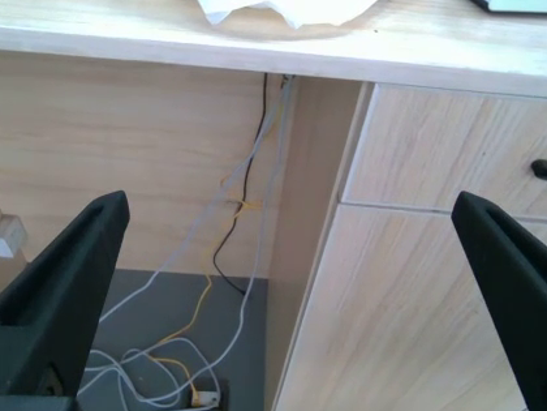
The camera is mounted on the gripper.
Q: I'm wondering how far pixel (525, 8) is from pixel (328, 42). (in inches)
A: About 8.6 inches apart.
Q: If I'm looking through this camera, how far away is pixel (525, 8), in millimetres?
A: Approximately 425 millimetres.
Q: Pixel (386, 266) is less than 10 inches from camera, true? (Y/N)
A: N
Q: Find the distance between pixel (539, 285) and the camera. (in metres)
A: Its depth is about 0.095 metres.
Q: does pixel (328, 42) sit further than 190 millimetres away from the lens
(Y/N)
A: Y
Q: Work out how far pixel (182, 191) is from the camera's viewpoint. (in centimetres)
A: Its depth is about 109.4 centimetres.
